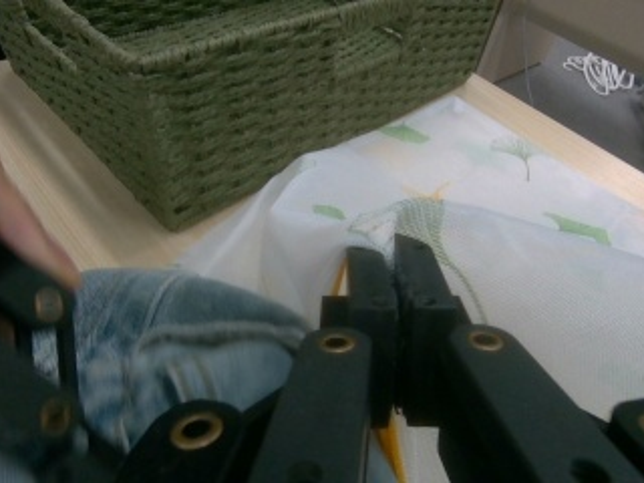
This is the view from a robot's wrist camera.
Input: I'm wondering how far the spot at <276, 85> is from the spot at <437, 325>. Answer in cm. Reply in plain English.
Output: Best guess: 24.5 centimeters.
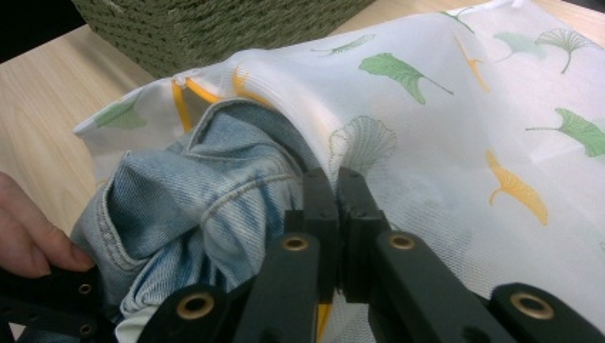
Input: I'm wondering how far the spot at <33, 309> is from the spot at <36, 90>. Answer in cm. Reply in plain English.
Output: Best guess: 29.5 centimeters.
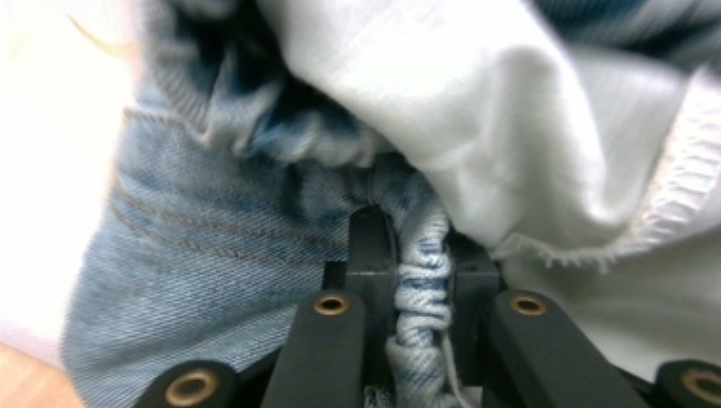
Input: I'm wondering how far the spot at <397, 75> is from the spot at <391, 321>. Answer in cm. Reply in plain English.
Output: Best guess: 4.4 centimeters.
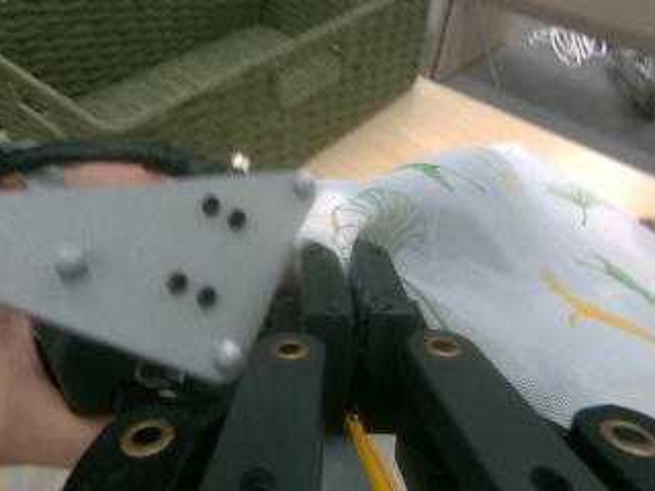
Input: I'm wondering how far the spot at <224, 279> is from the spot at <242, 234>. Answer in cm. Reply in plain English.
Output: Best guess: 1.3 centimeters.
